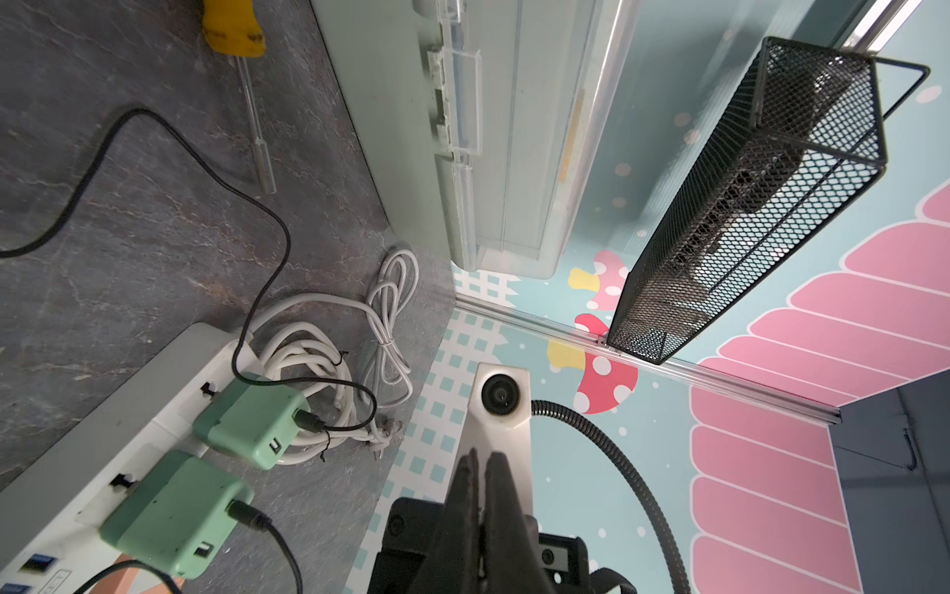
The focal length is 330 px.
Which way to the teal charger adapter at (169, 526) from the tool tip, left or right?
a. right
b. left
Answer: b.
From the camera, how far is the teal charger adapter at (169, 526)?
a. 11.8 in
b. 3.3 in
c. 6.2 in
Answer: c.
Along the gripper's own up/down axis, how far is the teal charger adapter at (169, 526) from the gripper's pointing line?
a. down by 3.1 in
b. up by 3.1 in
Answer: a.
